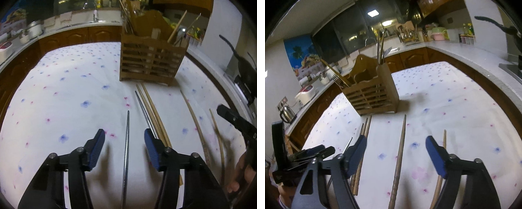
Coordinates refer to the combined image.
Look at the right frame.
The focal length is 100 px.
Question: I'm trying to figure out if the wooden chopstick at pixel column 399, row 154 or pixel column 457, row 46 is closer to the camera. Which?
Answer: The wooden chopstick at pixel column 399, row 154

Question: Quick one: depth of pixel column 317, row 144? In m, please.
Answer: 0.286 m

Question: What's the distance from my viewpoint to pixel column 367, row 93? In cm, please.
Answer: 25.8 cm

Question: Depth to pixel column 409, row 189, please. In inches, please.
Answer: 4.8 in

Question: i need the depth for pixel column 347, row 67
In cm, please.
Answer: 166.7 cm

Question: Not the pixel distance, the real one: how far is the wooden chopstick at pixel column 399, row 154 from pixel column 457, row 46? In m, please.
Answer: 0.856 m

